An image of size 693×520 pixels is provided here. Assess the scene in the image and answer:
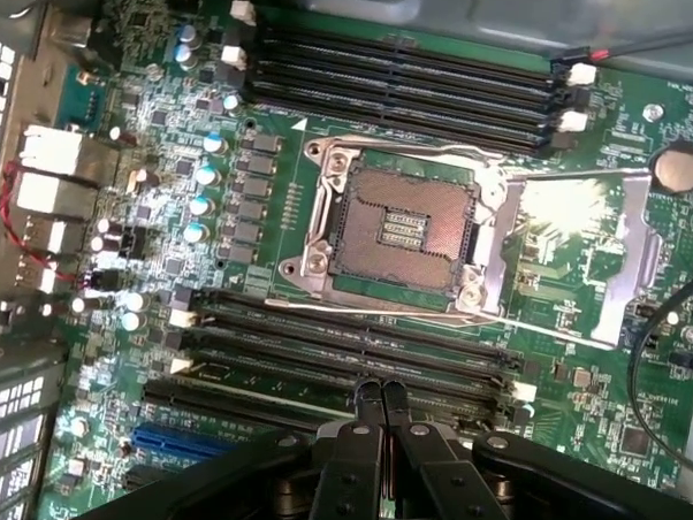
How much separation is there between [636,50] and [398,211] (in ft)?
0.383

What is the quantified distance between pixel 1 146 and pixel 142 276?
0.242 feet

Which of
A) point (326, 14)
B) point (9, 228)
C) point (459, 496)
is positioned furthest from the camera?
point (326, 14)

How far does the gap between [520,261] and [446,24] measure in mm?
109

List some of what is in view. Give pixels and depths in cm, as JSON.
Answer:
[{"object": "bare CPU socket", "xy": [398, 228], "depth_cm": 20.3}]

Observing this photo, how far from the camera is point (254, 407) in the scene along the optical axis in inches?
7.85

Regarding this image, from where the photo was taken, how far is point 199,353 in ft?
0.661

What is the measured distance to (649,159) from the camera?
0.199 m

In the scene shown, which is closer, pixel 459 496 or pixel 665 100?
pixel 459 496

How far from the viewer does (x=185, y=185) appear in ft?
0.687

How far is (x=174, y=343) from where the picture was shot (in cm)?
18.9

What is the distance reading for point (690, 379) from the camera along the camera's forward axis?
0.641ft

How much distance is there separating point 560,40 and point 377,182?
0.321ft

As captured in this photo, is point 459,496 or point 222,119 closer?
point 459,496

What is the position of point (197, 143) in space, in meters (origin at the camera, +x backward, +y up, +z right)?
(-0.210, 0.054, -0.069)

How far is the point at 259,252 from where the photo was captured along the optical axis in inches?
8.14

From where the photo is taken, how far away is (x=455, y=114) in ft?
0.656

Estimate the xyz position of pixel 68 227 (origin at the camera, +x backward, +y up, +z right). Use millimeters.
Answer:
(-199, 14, -123)
